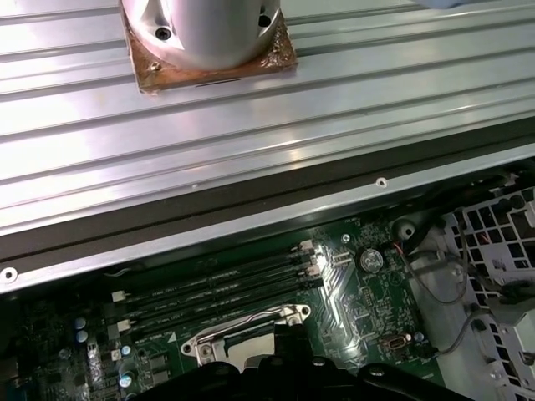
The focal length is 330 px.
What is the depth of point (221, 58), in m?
0.307
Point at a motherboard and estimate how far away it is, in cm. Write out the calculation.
Position in the image: (114, 336)
Endpoints: (21, 319), (414, 300)
Span in pixels = √((414 - 21)² + (319 - 300)²) = 393 px
True span ≈ 30.4 cm
Depth = focal length · true span / span in pixels = 330 · 30.4 / 393 = 25.5 cm
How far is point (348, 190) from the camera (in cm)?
13.1
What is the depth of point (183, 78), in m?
0.313
